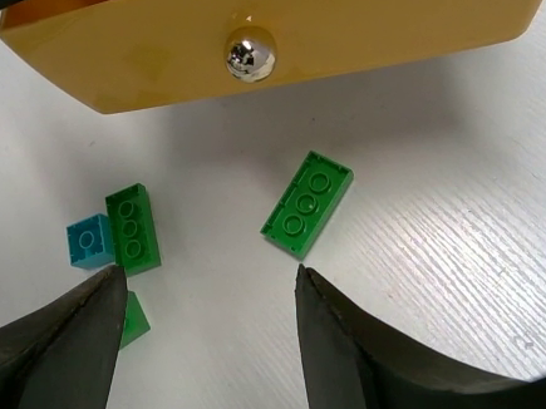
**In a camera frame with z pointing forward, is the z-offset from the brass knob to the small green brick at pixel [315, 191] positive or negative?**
positive

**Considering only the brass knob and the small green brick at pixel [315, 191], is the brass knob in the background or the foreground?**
the foreground

